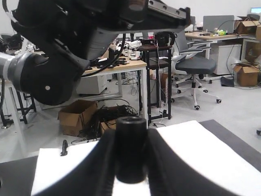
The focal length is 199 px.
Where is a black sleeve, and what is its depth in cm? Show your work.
Position in the image: (130, 164)
Edges: (129, 183), (131, 116)
Size in pixels = √((131 - 129)² + (183 - 116)²) = 67 px
Actual size ≈ 3.4 cm
Depth = focal length · actual size / size in pixels = 199 · 3.4 / 67 = 10.1 cm
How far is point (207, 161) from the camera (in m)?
0.595
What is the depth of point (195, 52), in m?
2.585
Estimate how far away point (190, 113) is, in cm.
240.4
